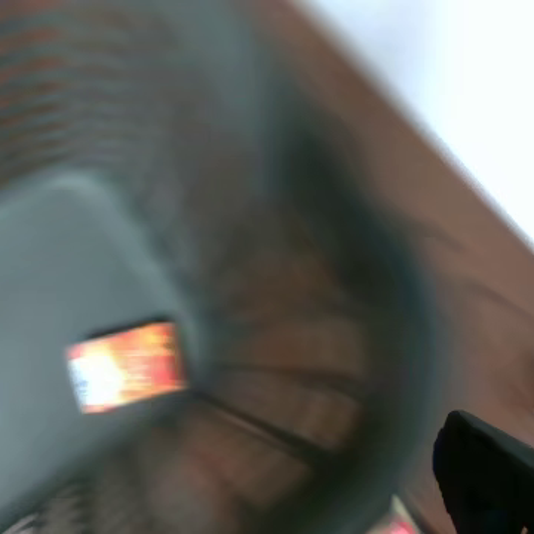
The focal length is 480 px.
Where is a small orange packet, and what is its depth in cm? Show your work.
Pixel: (125, 368)
Endpoints: (73, 381), (179, 352)
Span in pixels = sqrt((179 - 73)^2 + (381 - 352)^2) = 110 px
Actual span ≈ 8.8 cm
Depth = focal length * actual span / span in pixels = 480 * 8.8 / 110 = 38.4 cm
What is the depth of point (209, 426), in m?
0.412
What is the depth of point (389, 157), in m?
0.531
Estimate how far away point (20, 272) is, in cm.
40.3
